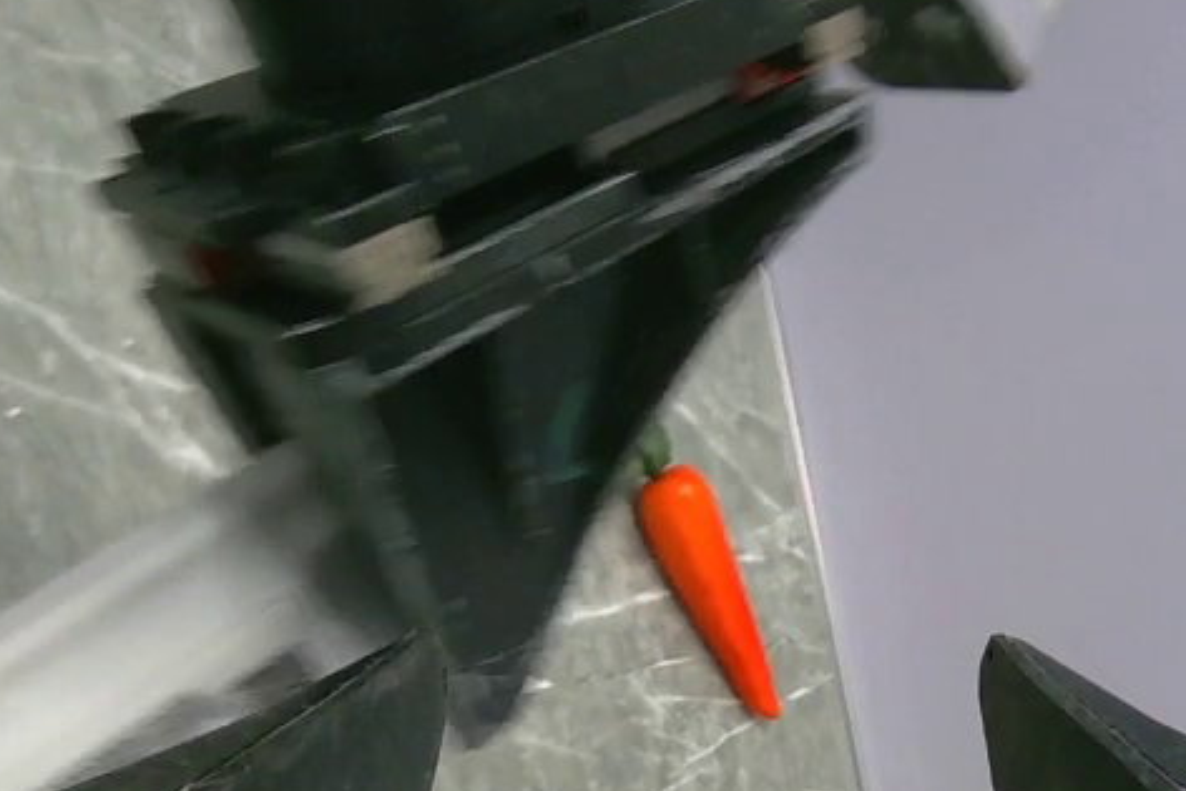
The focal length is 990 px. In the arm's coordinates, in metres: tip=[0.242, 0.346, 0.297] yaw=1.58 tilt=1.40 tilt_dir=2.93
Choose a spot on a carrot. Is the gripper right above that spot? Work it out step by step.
Carrot: at (677, 505)
Spot straight below the gripper: (524, 703)
Gap right in the image ~ 0.267 m
Gap up in the image ~ 0.204 m
Image right, in the arm's axes = (cos(yaw), sin(yaw)) = (cos(1.58), sin(1.58)) = (-0.009, 1.000)
Image up, in the arm's axes = (-sin(yaw), cos(yaw)) = (-1.000, -0.009)
Move = gap right * image right + gap up * image up = 0.267 * (-0.009, 1.000) + 0.204 * (-1.000, -0.009) = (-0.206, 0.265) m
New position = tip + move = (0.242, 0.346) + (-0.206, 0.265) = (0.036, 0.611) m
Length of the move = sqrt((-0.206)**2 + 0.265**2) = 0.336 m
Lined up (within 0.02 m)? 0.336 >= 0.02, so no
